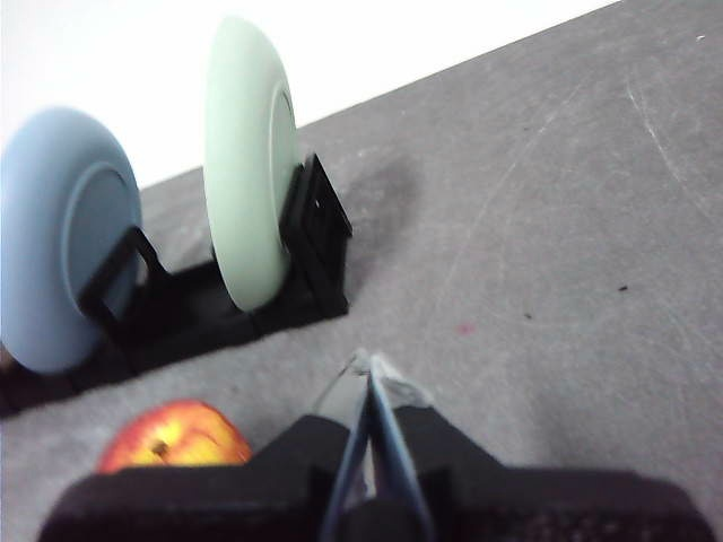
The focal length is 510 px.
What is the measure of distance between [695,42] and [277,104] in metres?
0.419

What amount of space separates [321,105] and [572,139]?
428 millimetres

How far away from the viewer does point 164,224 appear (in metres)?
0.656

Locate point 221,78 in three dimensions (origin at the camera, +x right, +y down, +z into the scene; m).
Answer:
(-0.080, -0.103, 0.276)

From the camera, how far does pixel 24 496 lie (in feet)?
1.110

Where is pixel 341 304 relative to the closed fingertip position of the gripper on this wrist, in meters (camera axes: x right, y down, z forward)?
(-0.020, -0.001, 0.226)

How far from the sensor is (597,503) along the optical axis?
5.4cm

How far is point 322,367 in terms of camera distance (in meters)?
0.329

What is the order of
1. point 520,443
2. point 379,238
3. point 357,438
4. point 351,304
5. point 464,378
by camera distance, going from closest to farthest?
point 357,438 → point 520,443 → point 464,378 → point 351,304 → point 379,238

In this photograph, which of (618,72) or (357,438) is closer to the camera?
(357,438)

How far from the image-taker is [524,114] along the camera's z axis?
50.8 centimetres

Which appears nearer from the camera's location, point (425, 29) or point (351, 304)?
point (351, 304)

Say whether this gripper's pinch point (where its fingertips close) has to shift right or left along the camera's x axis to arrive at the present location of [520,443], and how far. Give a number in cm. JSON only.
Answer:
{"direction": "right", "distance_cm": 6.9}

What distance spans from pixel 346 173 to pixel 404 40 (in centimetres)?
26.4

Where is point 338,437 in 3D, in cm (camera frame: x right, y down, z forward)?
(-0.6, 2.9, 8.8)

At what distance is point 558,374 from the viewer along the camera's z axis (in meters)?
0.257

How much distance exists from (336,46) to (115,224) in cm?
43.3

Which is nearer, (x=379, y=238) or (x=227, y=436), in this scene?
(x=227, y=436)

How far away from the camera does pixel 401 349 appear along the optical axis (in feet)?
1.032

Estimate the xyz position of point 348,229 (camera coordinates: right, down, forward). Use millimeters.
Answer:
(-19, -35, 445)

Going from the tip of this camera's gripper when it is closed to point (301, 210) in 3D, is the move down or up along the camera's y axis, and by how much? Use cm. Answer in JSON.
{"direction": "up", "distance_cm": 6.5}

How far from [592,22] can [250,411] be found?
62.3 centimetres

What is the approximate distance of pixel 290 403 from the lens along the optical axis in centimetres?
31.4

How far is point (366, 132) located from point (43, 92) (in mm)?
491

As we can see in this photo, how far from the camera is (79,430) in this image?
0.374m

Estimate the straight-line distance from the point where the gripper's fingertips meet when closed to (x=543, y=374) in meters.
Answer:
0.157

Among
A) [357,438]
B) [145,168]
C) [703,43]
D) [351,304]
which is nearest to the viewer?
[357,438]
